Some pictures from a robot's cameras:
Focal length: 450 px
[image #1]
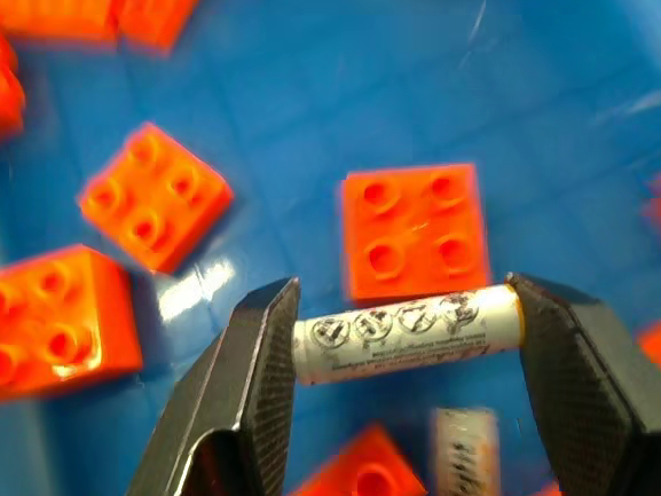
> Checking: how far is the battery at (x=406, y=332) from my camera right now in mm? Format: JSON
{"answer_mm": 94}
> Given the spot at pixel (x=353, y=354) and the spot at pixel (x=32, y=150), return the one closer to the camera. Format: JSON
{"answer": "spot at pixel (x=353, y=354)"}
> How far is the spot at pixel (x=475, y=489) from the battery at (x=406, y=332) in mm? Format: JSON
{"answer_mm": 47}
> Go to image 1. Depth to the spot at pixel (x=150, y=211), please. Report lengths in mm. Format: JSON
{"answer_mm": 124}
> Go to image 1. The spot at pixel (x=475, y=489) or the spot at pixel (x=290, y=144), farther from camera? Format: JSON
{"answer": "spot at pixel (x=290, y=144)"}
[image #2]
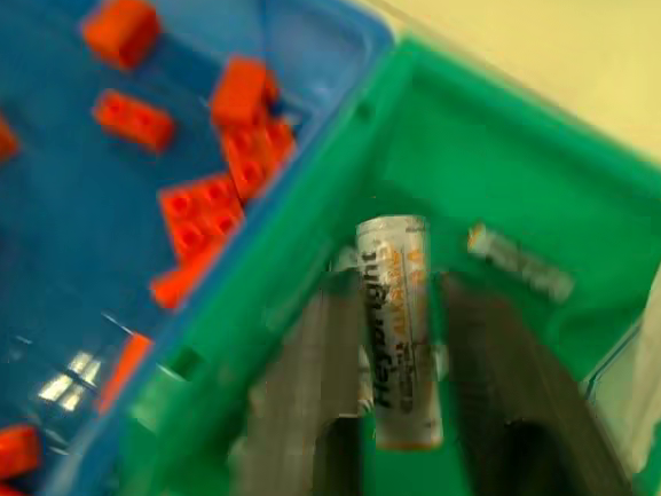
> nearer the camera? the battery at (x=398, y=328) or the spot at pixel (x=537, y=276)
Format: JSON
{"answer": "battery at (x=398, y=328)"}
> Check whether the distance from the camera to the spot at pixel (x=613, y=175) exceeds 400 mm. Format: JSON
{"answer": false}
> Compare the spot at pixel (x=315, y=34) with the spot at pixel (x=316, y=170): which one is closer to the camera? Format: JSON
{"answer": "spot at pixel (x=316, y=170)"}
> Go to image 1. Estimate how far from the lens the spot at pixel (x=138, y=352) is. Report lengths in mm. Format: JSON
{"answer_mm": 125}
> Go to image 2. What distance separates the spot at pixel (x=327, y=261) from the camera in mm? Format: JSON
{"answer_mm": 190}
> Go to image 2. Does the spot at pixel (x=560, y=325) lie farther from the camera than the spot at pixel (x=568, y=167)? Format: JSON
{"answer": true}
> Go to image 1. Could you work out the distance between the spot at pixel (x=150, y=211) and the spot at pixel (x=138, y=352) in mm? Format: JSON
{"answer_mm": 39}
